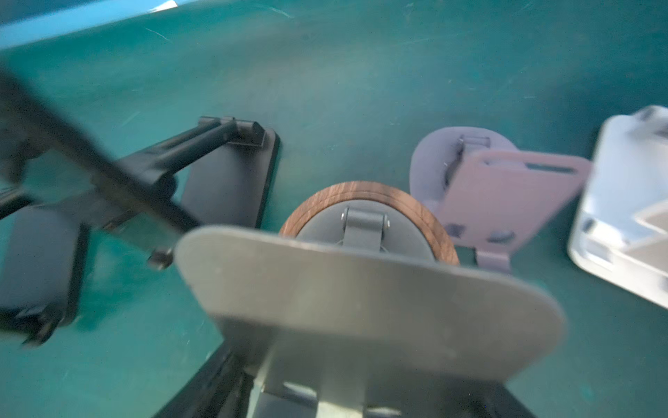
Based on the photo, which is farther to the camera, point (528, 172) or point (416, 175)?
point (416, 175)

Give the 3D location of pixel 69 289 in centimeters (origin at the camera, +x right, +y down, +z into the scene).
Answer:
(-21.2, 6.6, 18.8)

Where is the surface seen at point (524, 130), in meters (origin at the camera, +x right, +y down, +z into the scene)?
(0.150, -0.052, 0.182)

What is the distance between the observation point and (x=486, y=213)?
0.13 metres

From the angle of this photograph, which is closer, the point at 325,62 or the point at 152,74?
the point at 325,62

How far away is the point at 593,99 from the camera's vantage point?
0.596 ft

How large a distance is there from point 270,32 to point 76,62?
22.8 centimetres

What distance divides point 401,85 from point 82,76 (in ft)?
1.12

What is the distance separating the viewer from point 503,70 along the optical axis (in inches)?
7.75

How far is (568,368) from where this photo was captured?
0.14 meters

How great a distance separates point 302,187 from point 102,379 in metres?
0.20

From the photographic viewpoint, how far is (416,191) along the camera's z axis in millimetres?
180

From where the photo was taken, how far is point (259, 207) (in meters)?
0.19

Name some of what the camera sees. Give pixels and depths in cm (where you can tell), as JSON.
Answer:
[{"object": "white stand", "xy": [632, 217]}, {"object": "empty lilac stand", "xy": [506, 195], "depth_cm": 12.1}, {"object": "empty wood-rimmed stand", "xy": [361, 192]}]

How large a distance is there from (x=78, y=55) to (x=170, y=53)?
0.12m

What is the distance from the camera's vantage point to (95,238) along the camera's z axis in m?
0.20

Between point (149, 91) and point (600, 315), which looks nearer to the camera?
point (600, 315)

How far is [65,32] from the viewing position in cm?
27.9
